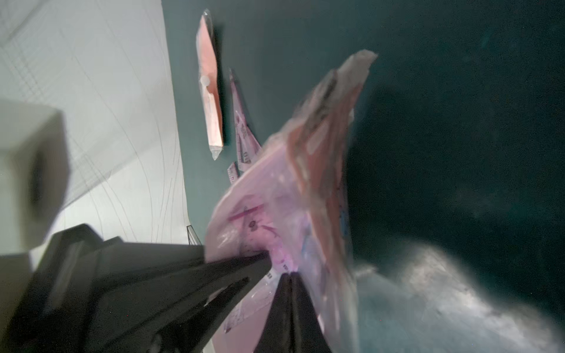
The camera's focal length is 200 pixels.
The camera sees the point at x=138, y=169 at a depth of 22.7 in.
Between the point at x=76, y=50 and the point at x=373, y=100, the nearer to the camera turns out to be the point at x=373, y=100.
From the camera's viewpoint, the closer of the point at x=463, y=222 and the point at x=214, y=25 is the point at x=463, y=222.
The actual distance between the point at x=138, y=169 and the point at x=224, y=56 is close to 19.2 in.
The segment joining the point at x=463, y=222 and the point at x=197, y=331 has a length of 5.4 in.
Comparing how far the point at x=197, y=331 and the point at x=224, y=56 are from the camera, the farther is the point at x=224, y=56.
